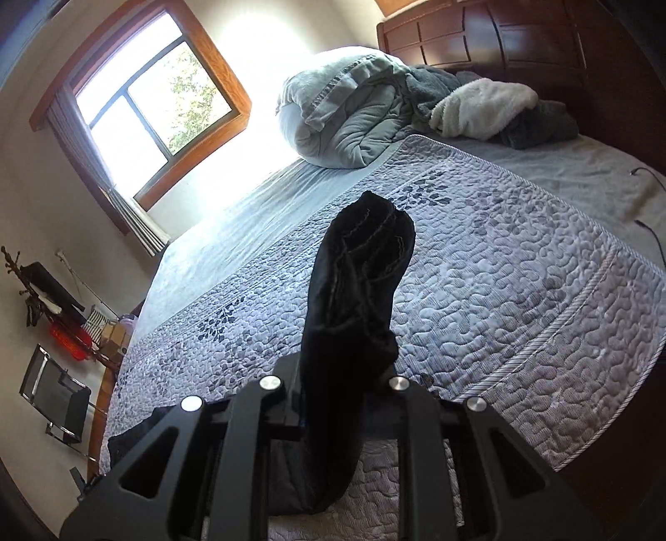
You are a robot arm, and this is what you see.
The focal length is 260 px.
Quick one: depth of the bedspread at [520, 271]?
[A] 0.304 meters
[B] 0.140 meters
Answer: [A]
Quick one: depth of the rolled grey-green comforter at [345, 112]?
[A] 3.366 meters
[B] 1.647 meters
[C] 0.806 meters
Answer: [C]
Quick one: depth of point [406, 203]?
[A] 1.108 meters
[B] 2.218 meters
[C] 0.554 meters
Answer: [C]
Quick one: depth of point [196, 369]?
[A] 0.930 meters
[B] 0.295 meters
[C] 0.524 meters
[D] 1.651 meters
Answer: [C]
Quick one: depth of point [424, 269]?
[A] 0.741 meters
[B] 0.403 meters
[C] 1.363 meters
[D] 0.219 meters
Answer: [B]
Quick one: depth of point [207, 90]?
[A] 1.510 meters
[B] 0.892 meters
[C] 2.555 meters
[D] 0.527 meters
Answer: [A]
